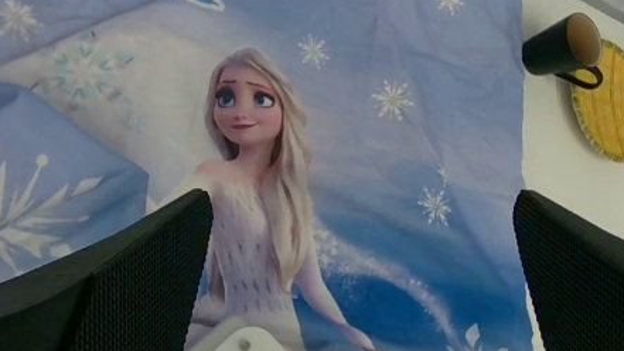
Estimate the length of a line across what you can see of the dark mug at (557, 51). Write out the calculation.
True size ≈ 9.4 cm
Edges: (522, 53), (601, 50)
Size in the image = √((601 − 522)² + (53 − 50)²) = 79 px
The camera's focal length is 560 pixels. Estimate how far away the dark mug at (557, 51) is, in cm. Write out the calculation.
Depth = focal length × true size ÷ size in the image = 560 × 9.4 ÷ 79 = 66.6 cm
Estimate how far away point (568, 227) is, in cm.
11.4
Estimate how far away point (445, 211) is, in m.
0.567
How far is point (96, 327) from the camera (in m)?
0.086
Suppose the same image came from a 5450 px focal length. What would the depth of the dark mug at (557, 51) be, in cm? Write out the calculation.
Depth = focal length × true size ÷ size in the image = 5450 × 9.4 ÷ 79 = 648.5 cm
